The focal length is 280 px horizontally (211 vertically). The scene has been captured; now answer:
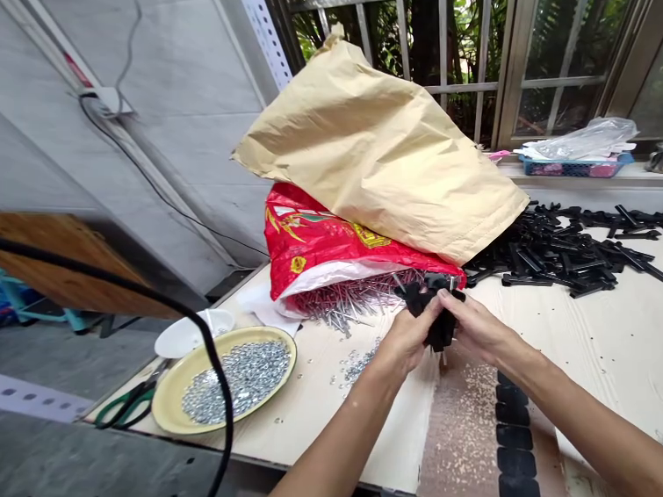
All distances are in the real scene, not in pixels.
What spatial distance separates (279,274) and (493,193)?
19.94 inches

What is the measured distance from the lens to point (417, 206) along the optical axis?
547 mm

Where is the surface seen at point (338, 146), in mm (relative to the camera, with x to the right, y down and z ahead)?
(19, -319, 668)

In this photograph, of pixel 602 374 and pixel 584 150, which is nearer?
pixel 602 374

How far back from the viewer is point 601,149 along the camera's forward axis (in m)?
0.53

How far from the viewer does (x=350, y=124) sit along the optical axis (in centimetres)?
61.7

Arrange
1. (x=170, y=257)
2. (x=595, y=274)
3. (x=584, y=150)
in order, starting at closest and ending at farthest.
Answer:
(x=595, y=274) < (x=584, y=150) < (x=170, y=257)

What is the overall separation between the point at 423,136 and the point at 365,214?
0.865ft

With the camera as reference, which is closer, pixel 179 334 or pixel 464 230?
pixel 464 230

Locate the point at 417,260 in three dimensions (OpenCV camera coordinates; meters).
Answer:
(0.157, 0.031, 0.499)

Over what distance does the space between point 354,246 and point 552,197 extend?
0.65m

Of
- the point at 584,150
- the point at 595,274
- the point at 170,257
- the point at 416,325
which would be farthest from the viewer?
the point at 170,257

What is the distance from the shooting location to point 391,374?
0.971 feet

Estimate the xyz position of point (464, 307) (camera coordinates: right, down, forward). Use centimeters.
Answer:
(15.4, 9.4, 30.2)

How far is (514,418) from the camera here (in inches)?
12.15

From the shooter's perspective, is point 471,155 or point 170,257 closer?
point 471,155

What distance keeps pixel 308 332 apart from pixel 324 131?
0.56 meters

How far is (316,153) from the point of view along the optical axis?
27.35 inches

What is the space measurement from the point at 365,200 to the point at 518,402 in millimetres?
537

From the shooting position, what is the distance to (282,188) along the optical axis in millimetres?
847

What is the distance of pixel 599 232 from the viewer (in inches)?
22.55

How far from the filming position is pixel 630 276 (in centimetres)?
44.1

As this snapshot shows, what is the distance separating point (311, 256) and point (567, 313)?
51.8 centimetres
